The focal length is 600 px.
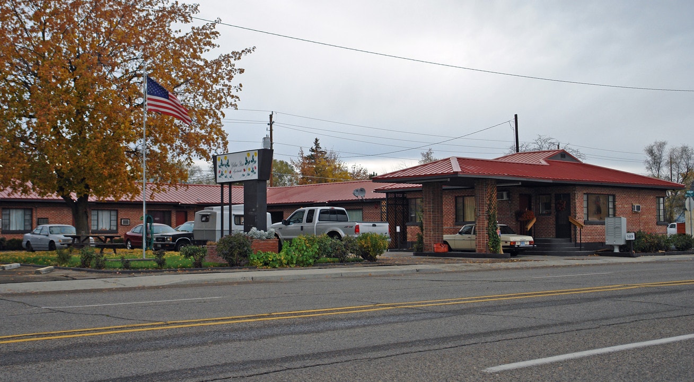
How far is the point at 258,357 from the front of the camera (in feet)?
22.4

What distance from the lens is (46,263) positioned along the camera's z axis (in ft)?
70.1

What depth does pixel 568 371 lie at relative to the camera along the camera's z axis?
6.04 m

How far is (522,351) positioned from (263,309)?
518cm

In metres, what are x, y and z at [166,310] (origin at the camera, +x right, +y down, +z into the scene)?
(-3.20, 2.11, 10.73)

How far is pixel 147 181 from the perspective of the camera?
28.5 m

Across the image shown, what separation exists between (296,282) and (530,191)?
18595mm

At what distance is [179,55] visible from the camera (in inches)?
1069

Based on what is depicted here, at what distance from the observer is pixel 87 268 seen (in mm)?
19094

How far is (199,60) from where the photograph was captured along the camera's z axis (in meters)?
28.4

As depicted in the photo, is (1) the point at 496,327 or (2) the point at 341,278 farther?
(2) the point at 341,278

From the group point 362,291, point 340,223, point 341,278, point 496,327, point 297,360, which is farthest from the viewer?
point 340,223

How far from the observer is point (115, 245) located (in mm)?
23969

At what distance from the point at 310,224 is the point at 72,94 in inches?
434

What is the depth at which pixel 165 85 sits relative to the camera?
25.9 meters

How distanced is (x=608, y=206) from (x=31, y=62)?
93.0 feet

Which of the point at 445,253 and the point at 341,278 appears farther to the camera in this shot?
the point at 445,253

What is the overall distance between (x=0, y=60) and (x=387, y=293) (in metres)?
18.1

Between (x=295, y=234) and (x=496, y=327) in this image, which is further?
(x=295, y=234)

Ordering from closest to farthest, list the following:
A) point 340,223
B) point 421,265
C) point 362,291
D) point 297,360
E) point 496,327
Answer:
point 297,360
point 496,327
point 362,291
point 421,265
point 340,223

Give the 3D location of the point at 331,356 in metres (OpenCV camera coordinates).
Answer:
(-0.17, 1.87, 6.83)

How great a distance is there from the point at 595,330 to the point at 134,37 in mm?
22907

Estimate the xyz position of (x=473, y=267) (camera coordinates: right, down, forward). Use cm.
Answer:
(461, 277, 2197)
